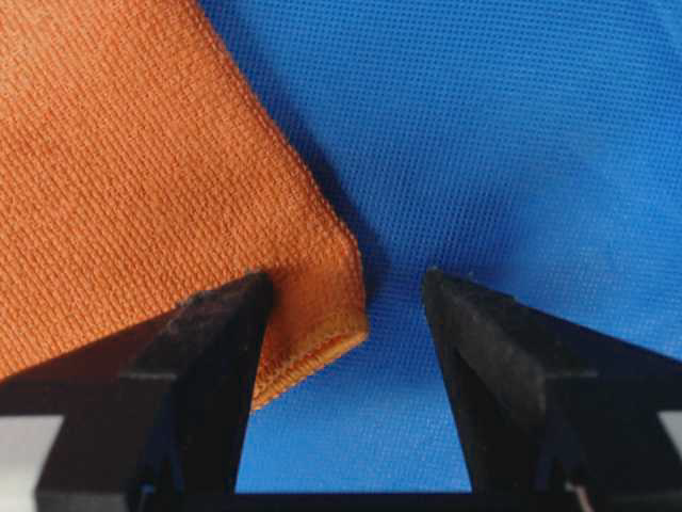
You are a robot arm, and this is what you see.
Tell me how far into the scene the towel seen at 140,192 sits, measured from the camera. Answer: The towel seen at 140,192 sits 161mm from the camera.
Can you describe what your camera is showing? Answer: The corner of an orange textured cloth lies on a blue woven fabric surface, between my two dark gripper fingers.
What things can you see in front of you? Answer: Orange cloth, blue fabric, two dark gripper fingers
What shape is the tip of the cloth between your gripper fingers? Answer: A rounded, folded corner
